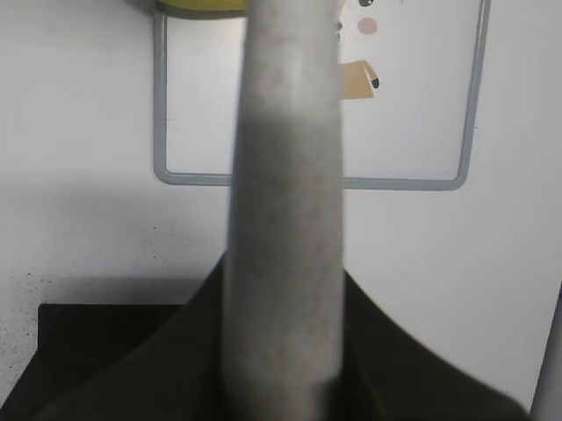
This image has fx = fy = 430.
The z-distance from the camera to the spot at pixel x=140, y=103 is 27.4 cm.
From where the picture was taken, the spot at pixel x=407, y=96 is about 29.9 cm away.
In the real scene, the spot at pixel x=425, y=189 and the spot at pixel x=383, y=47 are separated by 10.4 cm, point to point.
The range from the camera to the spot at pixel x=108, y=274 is 29.0 cm.
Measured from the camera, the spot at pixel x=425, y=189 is 31.4 cm away.
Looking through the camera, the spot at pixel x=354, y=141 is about 29.8 cm away.
